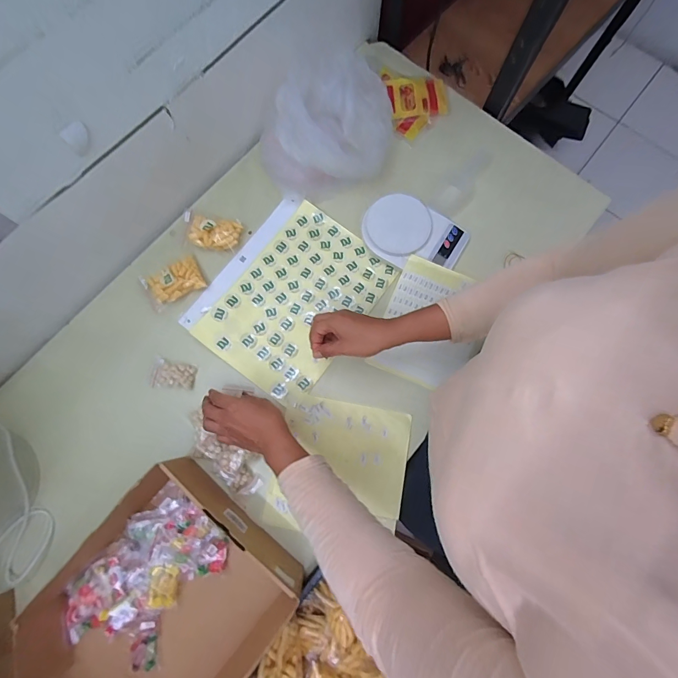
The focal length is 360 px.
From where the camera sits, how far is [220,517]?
1.658 ft

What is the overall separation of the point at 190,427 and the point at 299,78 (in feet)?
2.052

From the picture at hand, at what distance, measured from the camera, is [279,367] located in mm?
627

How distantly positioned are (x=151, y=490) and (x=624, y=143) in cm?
212.4

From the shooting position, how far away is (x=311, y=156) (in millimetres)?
604

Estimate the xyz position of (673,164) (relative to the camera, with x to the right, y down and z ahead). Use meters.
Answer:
(1.404, -0.734, 1.517)

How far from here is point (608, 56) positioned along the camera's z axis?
1.493m

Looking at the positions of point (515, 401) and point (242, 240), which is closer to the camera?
point (515, 401)

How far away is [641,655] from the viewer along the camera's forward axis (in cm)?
14.3

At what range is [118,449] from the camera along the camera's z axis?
599 mm

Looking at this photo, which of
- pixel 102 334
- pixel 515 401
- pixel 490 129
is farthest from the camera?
pixel 490 129

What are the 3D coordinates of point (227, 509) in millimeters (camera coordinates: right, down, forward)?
(-167, 255, 540)

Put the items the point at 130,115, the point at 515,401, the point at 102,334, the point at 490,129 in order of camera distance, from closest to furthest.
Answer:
the point at 515,401 < the point at 130,115 < the point at 102,334 < the point at 490,129

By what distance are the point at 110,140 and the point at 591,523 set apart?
2.096 feet

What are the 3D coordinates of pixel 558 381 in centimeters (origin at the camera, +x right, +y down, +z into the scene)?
(14.0, 2.7, 23.1)

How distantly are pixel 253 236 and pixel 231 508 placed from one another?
46.8 centimetres

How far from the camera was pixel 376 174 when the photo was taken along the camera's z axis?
67.9 centimetres

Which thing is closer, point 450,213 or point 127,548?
point 127,548

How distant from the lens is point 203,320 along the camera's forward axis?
0.618 metres

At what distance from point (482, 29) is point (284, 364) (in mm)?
1027

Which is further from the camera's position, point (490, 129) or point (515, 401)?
point (490, 129)

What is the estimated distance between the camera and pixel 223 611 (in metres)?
0.538

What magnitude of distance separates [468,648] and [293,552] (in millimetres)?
394
